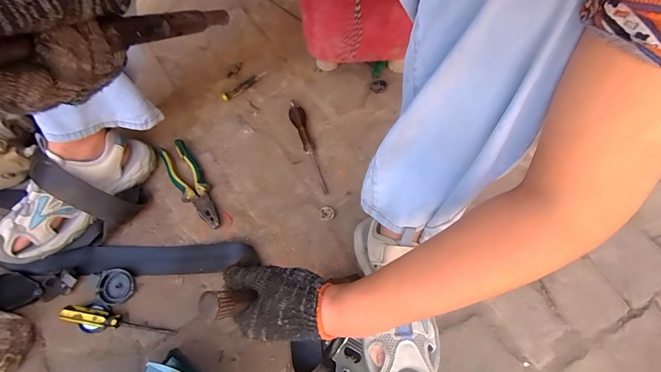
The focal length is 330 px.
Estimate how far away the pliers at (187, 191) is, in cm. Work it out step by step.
Edge pixels: (174, 141), (219, 227)
Physical size across the view: about 17.4 cm
Apparent size = sqrt((219 - 174)^2 + (227 - 141)^2) = 97 px
Depth = focal length * physical size / apparent size = 330 * 17.4 / 97 = 59.2 cm
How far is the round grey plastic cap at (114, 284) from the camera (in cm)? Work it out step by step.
Edge pixels: (97, 286), (136, 286)
Physical size across the view: about 6.2 cm
Apparent size = 136 - 97 = 39 px
Depth = focal length * physical size / apparent size = 330 * 6.2 / 39 = 52.5 cm
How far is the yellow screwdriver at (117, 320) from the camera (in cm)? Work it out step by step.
Edge pixels: (60, 311), (173, 335)
Physical size across the view: about 17.6 cm
Apparent size = sqrt((173 - 60)^2 + (335 - 311)^2) = 116 px
Depth = focal length * physical size / apparent size = 330 * 17.6 / 116 = 50.1 cm
